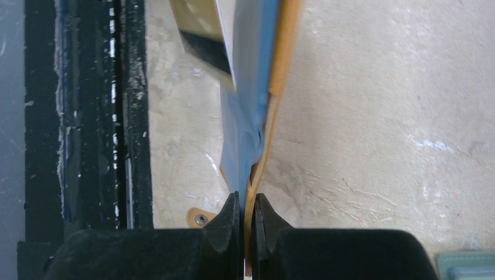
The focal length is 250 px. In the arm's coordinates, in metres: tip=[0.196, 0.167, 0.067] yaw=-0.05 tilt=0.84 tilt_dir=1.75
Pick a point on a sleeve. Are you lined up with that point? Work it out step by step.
Sleeve: pixel (247, 201)
Spot straight below the gripper: (267, 192)
Gap right in the image ≈ 0.008 m, after correcting for the viewing angle (in raw pixels, the point is left of the landing spot)
Gap up in the image ≈ 0.007 m, after correcting for the viewing angle (in raw pixels, the point is below the landing spot)
Image right, in the arm's axes = (cos(yaw), sin(yaw)) = (cos(-0.05), sin(-0.05)) = (0.999, -0.050)
Image up, in the arm's axes = (-sin(yaw), cos(yaw)) = (0.050, 0.999)
Move = gap right * image right + gap up * image up = 0.008 * (0.999, -0.050) + 0.007 * (0.050, 0.999) = (0.008, 0.007) m
New position = tip + move = (0.196, 0.167) + (0.008, 0.007) = (0.204, 0.174) m
Length of the move = sqrt(0.008^2 + 0.007^2) = 0.011 m
Lined up (within 0.02 m)? 0.011 < 0.02, so yes
